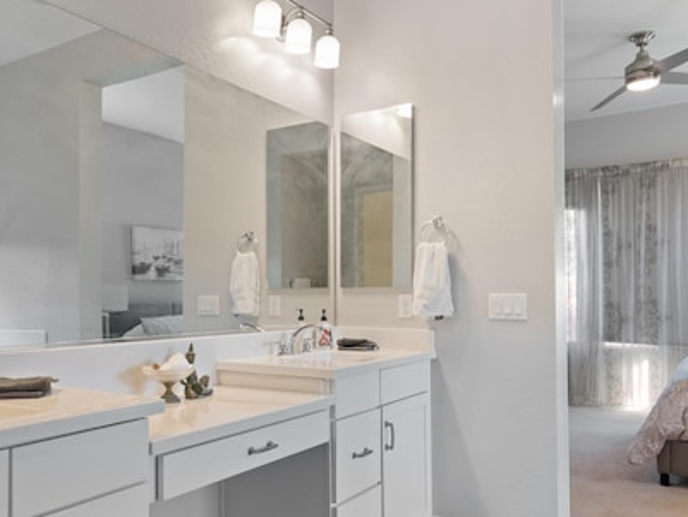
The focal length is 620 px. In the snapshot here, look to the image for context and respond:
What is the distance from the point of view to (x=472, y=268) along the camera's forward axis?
2.90m

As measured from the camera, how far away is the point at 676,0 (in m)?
4.17

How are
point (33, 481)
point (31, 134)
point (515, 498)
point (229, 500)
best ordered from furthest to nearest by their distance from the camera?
point (515, 498) > point (229, 500) > point (31, 134) > point (33, 481)

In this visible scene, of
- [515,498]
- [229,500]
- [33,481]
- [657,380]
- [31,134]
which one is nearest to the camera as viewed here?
[33,481]

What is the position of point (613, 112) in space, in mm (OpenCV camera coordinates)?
(2540, -1381, 6395)

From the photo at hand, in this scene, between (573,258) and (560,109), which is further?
(573,258)

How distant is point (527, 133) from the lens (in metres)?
2.82

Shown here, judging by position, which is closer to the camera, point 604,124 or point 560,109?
point 560,109

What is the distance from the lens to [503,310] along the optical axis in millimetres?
2818

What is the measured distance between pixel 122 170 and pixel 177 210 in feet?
0.97

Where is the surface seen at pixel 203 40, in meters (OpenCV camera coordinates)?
(-0.55, -0.84, 2.39)

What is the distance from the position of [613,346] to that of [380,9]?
438 cm

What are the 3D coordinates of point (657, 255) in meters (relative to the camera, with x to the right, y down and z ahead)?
(2.81, -0.02, 6.04)

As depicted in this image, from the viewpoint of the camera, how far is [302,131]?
3026 millimetres

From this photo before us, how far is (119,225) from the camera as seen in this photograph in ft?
6.57

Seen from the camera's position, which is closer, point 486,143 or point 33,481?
point 33,481

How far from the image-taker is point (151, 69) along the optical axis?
84.1 inches

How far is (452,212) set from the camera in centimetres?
296

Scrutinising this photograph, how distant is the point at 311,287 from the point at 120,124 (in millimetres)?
1308

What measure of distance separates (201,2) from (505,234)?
1.59m

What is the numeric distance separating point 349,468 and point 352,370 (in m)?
0.34

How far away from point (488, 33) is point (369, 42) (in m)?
0.59

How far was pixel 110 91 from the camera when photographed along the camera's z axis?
1.98m
